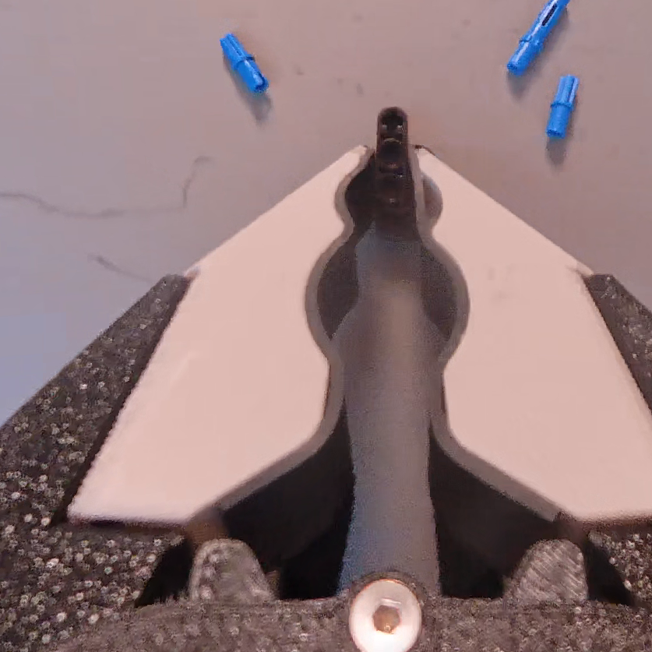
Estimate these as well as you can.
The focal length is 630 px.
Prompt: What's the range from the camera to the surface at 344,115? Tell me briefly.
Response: Looks like 14.9 centimeters.

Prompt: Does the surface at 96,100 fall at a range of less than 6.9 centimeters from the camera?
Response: No.

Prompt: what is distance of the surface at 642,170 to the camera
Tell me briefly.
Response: Somewhere near 14.5 centimeters.

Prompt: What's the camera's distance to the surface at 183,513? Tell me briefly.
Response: Approximately 7.0 centimeters.

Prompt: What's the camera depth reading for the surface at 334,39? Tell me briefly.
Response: I'd estimate 14.8 centimeters.

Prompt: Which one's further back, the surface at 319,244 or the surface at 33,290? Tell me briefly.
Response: I'd go with the surface at 33,290.

